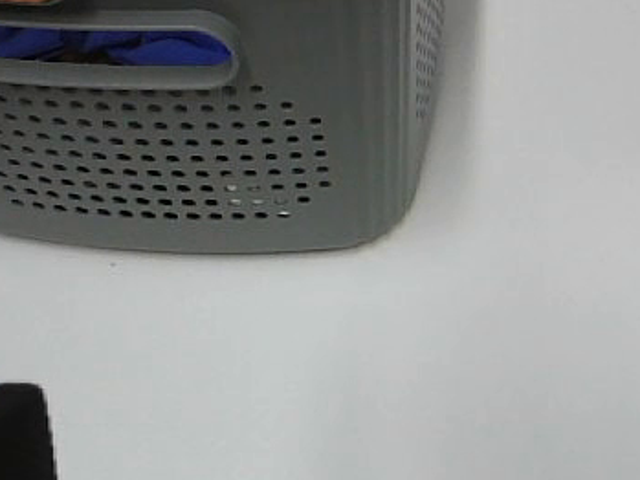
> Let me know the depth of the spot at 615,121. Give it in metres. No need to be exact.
0.48 metres
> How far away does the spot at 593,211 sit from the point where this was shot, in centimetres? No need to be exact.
45 centimetres
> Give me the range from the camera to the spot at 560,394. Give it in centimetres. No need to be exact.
39 centimetres
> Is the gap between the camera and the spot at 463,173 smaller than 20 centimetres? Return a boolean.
False
